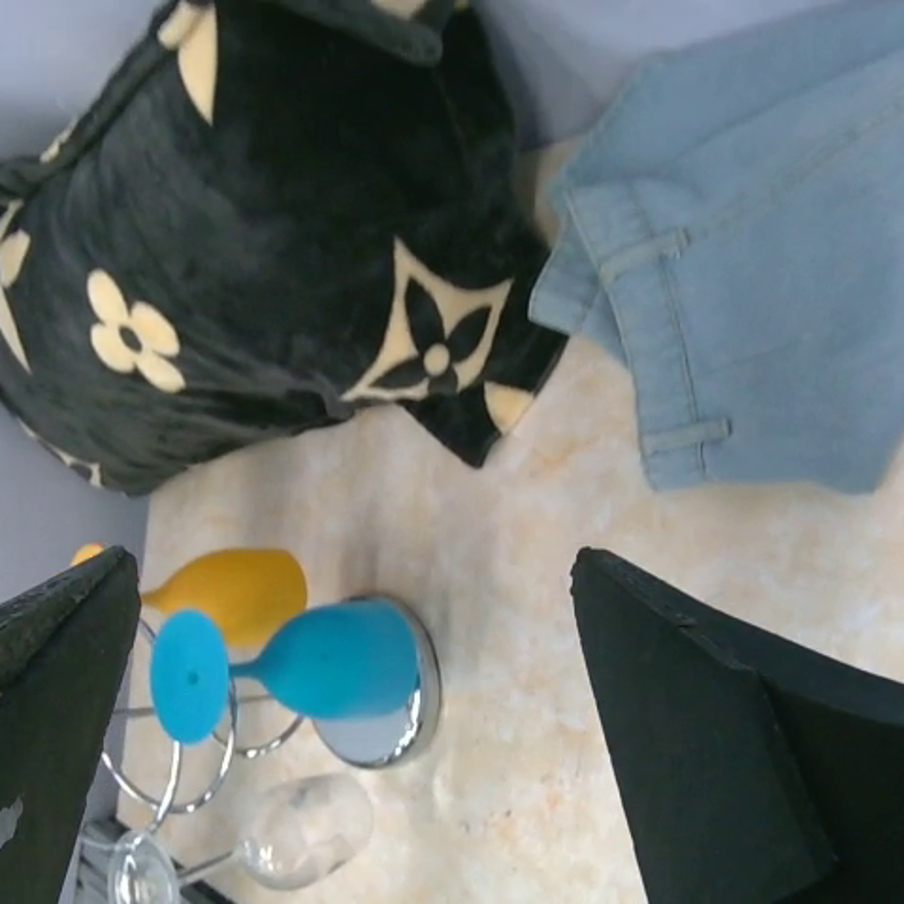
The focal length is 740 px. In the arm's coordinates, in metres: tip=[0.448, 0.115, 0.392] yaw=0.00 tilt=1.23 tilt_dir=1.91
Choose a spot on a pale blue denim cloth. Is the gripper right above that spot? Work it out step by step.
Pale blue denim cloth: at (769, 208)
Where the gripper would land: (806, 602)
Offset right in the image ≈ 0.015 m (measured parallel to the ground, though from here the point appears left of the landing spot)
Offset up in the image ≈ 0.227 m
Image right, in the arm's axes = (cos(yaw), sin(yaw)) = (cos(0.00), sin(0.00)) = (1.000, 0.000)
Image up, in the arm's axes = (-sin(yaw), cos(yaw)) = (0.000, 1.000)
Move = offset right × image right + offset up × image up = 0.015 × (1.000, 0.000) + 0.227 × (0.000, 1.000) = (0.015, 0.227) m
Goal = tip + move = (0.448, 0.115) + (0.015, 0.227) = (0.463, 0.342) m
Distance to move = √(0.015² + 0.227²) = 0.227 m
Lined up (within 0.02 m)? 0.227 ≥ 0.02, so no
